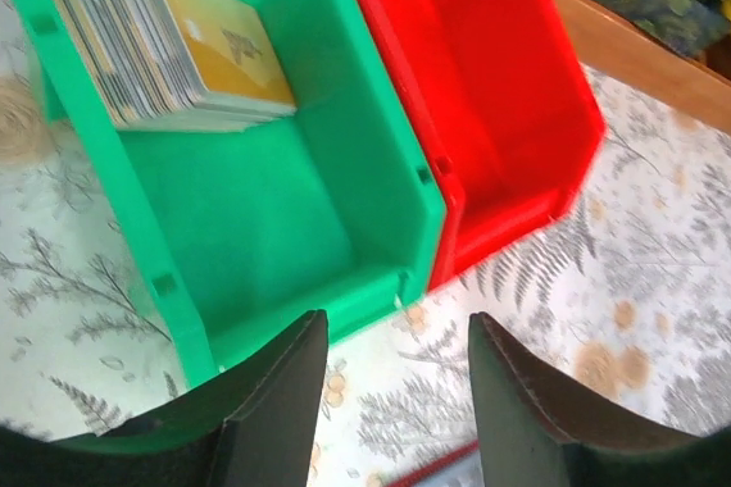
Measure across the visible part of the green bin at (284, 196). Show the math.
True size ~ 11.7 cm
Edge pixels: (97, 168), (374, 47)
Size in pixels = sqrt((374 - 97)**2 + (168 - 47)**2) = 302 px
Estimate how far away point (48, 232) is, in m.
0.23
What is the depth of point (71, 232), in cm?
23.3
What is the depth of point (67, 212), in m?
0.23
